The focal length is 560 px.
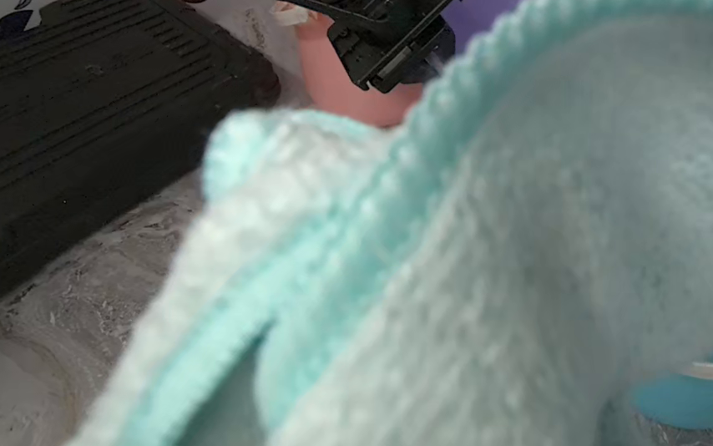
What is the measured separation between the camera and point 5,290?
0.59m

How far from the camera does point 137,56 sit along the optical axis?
69.1cm

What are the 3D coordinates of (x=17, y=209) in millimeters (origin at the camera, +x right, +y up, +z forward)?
(-281, 19, 570)

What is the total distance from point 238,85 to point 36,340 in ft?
0.93

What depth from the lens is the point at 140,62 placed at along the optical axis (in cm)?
68.2

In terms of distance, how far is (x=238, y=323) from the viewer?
58 mm

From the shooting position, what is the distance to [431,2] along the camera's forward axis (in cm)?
42.0

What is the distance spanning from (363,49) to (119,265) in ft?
1.06

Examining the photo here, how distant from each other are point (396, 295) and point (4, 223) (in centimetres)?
58.5

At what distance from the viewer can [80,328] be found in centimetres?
57.6

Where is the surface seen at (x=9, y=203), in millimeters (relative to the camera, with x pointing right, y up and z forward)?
(-288, 24, 573)

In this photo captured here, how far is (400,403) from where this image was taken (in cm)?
5.2

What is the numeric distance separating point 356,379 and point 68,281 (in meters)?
0.60

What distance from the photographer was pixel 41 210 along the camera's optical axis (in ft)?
1.90

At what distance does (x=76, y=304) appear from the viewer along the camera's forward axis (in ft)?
1.93

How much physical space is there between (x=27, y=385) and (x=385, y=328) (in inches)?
22.19

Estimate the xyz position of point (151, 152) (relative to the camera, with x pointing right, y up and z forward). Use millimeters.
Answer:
(-199, 73, 633)

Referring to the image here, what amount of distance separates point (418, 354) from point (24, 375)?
570 millimetres
